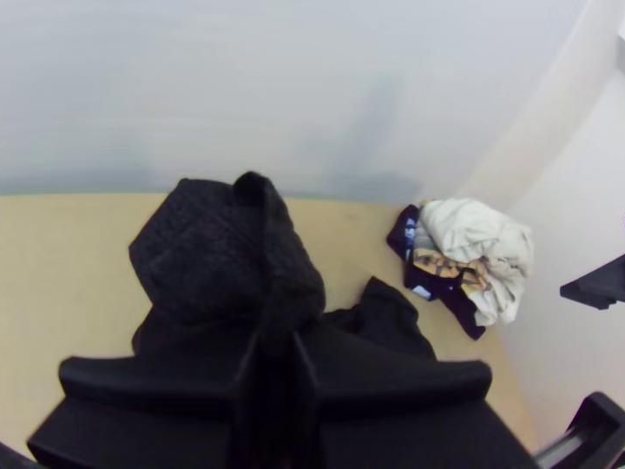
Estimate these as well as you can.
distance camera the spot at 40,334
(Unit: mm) Maybe 201 millimeters.
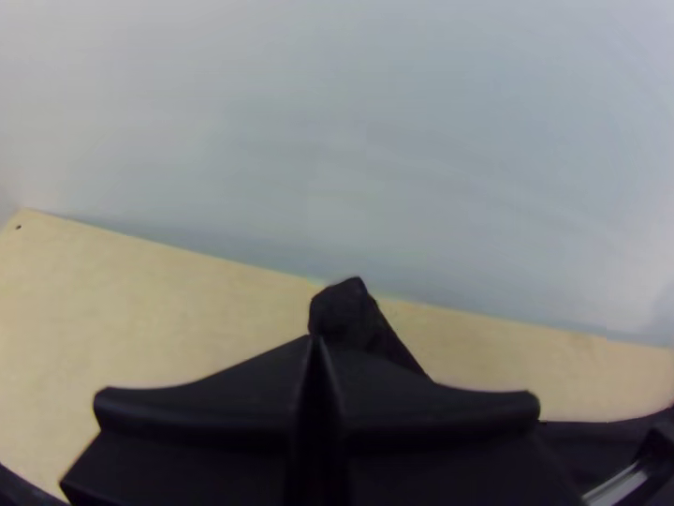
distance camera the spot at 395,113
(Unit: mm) Maybe 185 millimeters.
